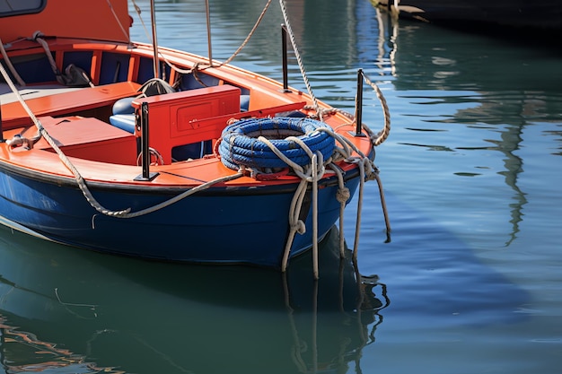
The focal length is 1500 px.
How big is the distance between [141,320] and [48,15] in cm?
758

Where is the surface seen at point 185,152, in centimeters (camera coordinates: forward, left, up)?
(1248, 79, 28)

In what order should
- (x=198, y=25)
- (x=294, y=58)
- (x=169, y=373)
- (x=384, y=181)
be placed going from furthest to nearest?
1. (x=198, y=25)
2. (x=294, y=58)
3. (x=384, y=181)
4. (x=169, y=373)

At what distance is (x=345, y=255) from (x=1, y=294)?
8.23 feet

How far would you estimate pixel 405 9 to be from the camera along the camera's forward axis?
105 ft

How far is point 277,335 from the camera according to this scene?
876cm

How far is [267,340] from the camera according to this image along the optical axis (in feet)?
28.4

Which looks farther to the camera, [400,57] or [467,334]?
[400,57]

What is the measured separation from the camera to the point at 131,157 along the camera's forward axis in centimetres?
1103

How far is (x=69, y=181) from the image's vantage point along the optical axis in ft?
31.1

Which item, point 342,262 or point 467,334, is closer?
point 467,334

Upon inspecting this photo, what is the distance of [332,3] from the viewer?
3927 centimetres

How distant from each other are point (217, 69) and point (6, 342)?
5.36 meters

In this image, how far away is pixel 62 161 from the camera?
9.88 meters

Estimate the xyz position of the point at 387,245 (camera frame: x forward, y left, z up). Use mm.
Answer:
(11027, -782, -429)

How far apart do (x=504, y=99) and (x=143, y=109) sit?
10953 mm

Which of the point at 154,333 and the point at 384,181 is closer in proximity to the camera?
the point at 154,333

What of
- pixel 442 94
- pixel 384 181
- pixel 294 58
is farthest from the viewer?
pixel 294 58

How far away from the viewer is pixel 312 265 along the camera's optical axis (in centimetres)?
1035

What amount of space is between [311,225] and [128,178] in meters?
1.31

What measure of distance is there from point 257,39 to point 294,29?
3.36 metres

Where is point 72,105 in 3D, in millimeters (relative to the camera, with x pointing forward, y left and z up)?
(12830, 1784, 698)

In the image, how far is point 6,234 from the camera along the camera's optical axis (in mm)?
11715
